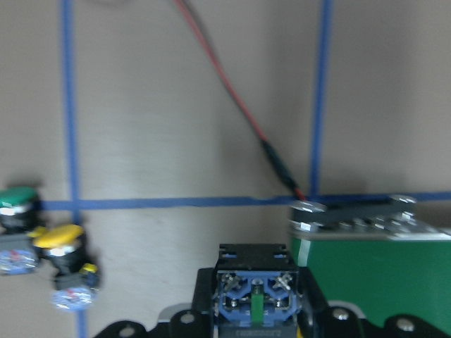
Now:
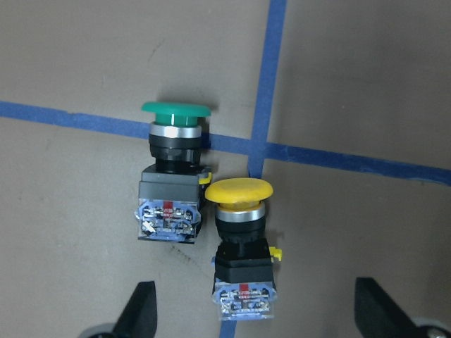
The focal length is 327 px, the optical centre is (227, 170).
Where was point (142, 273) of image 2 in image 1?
[20, 294]
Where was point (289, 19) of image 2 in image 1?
[77, 124]
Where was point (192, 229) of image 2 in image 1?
[34, 264]
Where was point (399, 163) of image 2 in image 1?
[166, 199]
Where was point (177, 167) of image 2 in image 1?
[16, 230]
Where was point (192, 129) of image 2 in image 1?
[21, 207]
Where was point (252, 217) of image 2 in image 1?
[69, 251]
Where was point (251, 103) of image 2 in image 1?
[66, 178]
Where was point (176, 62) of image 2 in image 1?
[12, 160]
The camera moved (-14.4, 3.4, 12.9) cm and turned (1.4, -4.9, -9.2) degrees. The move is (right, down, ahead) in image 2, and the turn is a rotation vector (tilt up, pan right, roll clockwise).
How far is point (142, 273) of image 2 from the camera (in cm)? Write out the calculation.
In image 1: (20, 294)
Lens distortion: small
With the camera's turn undone = (20, 294) rotated by (-1.4, 4.9, 9.2) degrees = (39, 265)
Shift in x = 39 - 142 = -103 px
Pixels from centre = 39 - 227 = -188 px
Depth = (focal length * move right - pixels from centre * move ahead) / shift = (327 * (-14.4) - (-188) * 12.9) / (-103) = (-4708.8 - (-2425.2)) / (-103) = -2283.6 / (-103) = 22.2 cm
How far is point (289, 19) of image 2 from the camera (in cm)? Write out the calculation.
In image 1: (77, 124)
Lens distortion: small
With the camera's turn undone = (77, 124) rotated by (-1.4, 4.9, 9.2) degrees = (118, 113)
Shift in x = 118 - 289 = -171 px
Pixels from centre = 118 - 227 = -109 px
Depth = (focal length * move right - pixels from centre * move ahead) / shift = (327 * (-14.4) - (-109) * 12.9) / (-171) = (-4708.8 - (-1406.1)) / (-171) = -3302.7 / (-171) = 19.3 cm
